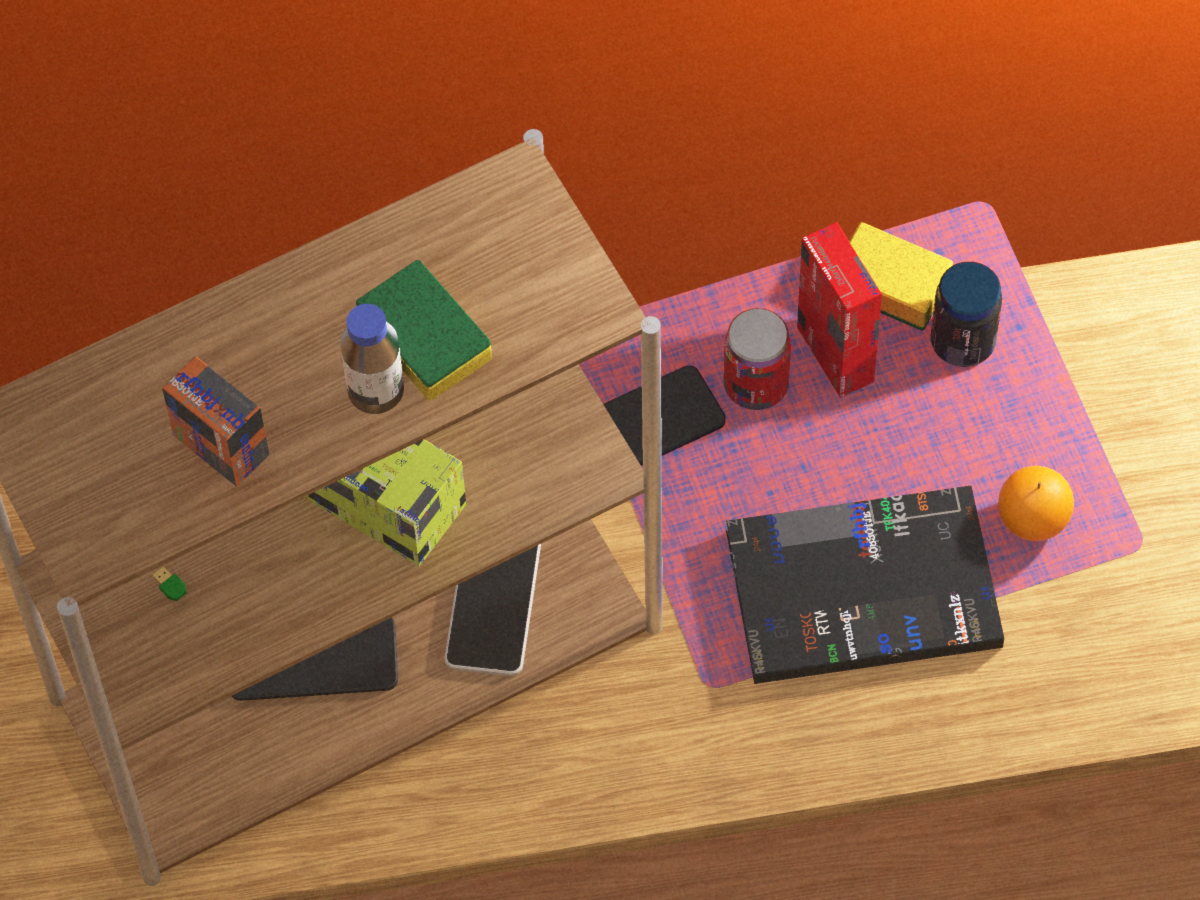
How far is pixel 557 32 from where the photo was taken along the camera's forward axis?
13.128 ft

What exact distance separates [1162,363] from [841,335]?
328 mm

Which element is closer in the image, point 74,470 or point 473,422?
point 74,470

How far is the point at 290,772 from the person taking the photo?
3674mm

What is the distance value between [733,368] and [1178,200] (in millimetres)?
906

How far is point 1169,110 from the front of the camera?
14.199 feet

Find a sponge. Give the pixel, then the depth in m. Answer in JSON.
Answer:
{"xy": [429, 330], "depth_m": 3.204}

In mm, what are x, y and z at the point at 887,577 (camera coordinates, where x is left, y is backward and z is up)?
(-261, -3737, -116)

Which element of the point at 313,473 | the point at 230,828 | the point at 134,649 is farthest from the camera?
the point at 230,828

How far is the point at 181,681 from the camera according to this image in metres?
3.41

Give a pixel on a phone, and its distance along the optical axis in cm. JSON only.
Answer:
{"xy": [493, 617], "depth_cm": 373.2}

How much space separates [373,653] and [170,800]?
226 mm

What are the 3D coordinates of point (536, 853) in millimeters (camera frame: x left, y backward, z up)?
(56, -3644, -358)

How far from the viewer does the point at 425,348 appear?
3197 millimetres

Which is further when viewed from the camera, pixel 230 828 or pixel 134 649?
pixel 230 828

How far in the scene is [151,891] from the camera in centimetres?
363.3

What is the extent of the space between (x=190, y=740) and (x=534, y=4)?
0.80 metres

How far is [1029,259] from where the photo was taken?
4566 mm

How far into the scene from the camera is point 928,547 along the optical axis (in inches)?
147.64
